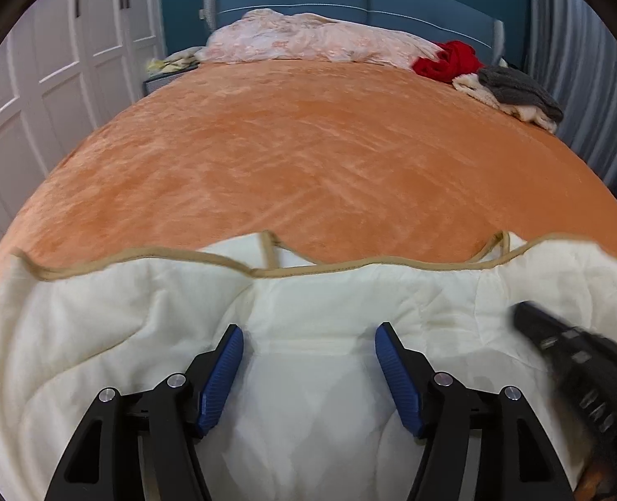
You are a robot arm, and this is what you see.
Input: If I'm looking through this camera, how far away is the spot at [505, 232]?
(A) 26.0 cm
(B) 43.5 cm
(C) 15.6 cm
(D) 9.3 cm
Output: (C)
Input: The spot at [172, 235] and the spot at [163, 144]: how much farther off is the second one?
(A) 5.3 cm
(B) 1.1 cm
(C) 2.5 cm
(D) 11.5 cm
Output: (D)
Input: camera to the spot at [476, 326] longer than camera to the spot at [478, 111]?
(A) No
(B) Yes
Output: (A)
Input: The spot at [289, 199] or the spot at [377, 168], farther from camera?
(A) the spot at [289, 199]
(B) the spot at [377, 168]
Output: (B)
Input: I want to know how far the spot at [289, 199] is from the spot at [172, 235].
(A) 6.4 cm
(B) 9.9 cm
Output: (B)
